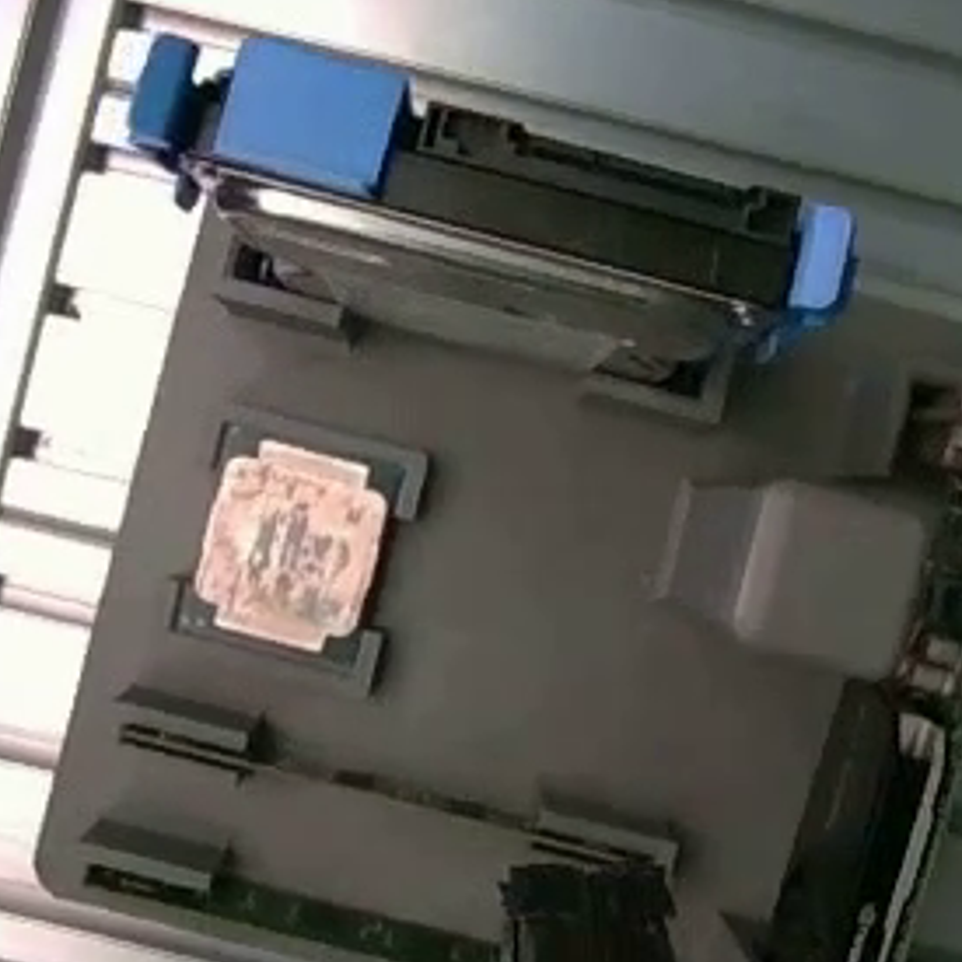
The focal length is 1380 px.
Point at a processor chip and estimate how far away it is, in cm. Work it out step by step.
Pixel: (295, 526)
Edges: (266, 637), (317, 452)
Apparent size = sqrt((317 - 266)^2 + (637 - 452)^2) = 192 px
Real size: about 4.9 cm
Depth = focal length * real size / apparent size = 1380 * 4.9 / 192 = 35.2 cm
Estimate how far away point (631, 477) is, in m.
0.365
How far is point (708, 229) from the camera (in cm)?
21.8
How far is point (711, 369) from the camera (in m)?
0.327
